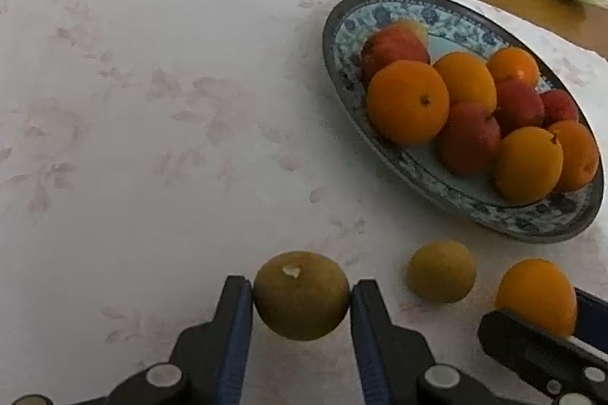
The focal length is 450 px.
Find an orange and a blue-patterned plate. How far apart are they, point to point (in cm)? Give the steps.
Orange: pixel (406, 94), depth ≈ 17.2 cm
Blue-patterned plate: pixel (556, 219), depth ≈ 19.0 cm
Difference across the image ≈ 9.8 cm
Depth difference = 19.0 − 17.2 = 1.8 cm
Total distance = √(difference across the image² + depth difference²) = √(9.8² + 1.8²) = 10.0 cm
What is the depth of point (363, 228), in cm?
17.1
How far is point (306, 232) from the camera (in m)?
0.16
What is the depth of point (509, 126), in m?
0.20
